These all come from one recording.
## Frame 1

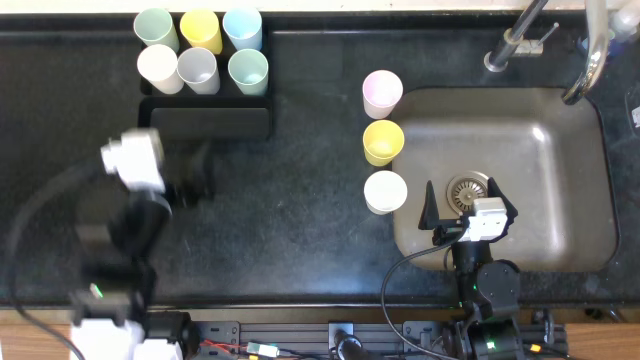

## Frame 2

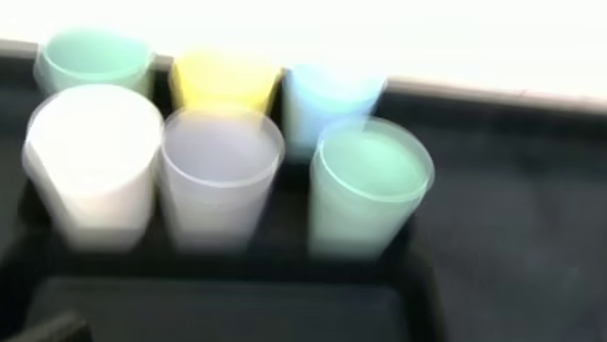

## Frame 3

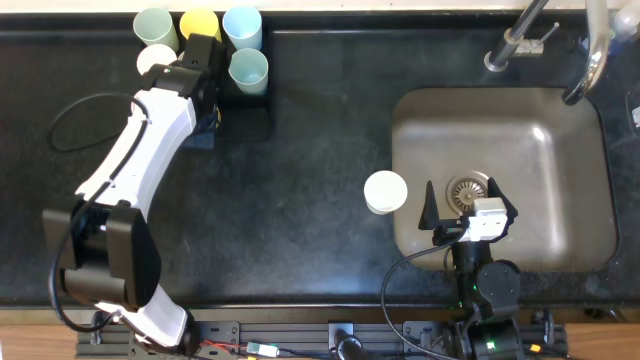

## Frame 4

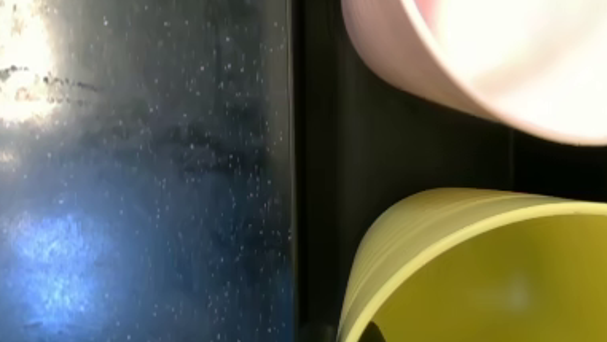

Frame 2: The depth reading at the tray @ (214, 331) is 330 mm.
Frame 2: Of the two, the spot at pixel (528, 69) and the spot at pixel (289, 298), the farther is the spot at pixel (528, 69).
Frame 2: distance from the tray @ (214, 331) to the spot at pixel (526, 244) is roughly 269 mm
